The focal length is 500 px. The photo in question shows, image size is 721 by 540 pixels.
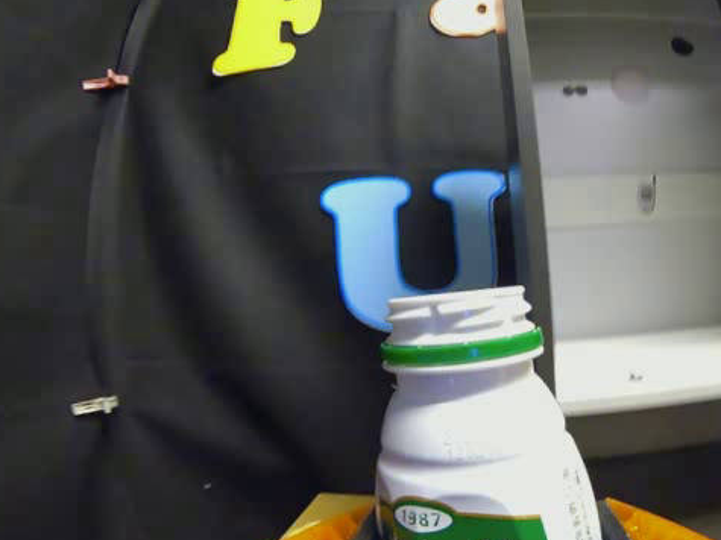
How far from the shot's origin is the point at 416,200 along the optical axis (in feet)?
2.704

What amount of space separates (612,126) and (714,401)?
18.42 inches

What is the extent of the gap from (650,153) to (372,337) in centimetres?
55.7

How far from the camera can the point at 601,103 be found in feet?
1.920

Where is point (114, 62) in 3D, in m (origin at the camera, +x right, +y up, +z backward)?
(-0.598, 0.518, -0.921)

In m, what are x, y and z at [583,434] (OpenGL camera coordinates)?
(0.291, -0.258, -0.572)

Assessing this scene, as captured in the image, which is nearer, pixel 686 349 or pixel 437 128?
pixel 686 349

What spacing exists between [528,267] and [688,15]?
61.8 centimetres

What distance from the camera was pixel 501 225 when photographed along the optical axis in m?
0.791

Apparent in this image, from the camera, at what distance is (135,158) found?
0.926 metres

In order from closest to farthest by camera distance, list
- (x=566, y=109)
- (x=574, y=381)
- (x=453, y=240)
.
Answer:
1. (x=574, y=381)
2. (x=566, y=109)
3. (x=453, y=240)

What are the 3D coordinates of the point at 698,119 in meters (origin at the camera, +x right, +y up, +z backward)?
(0.469, 0.256, -0.540)

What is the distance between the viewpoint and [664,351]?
0.444 meters

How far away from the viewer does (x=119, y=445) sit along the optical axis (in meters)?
0.877

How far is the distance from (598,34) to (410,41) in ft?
1.269

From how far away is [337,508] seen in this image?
0.807 m

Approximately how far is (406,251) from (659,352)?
0.470 metres

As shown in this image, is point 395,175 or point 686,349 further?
point 395,175

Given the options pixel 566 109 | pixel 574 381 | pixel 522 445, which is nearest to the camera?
pixel 522 445

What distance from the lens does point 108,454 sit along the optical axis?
844mm

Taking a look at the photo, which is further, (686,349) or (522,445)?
(686,349)

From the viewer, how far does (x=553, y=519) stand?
0.088 meters

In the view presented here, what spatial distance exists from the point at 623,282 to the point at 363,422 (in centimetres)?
52.2
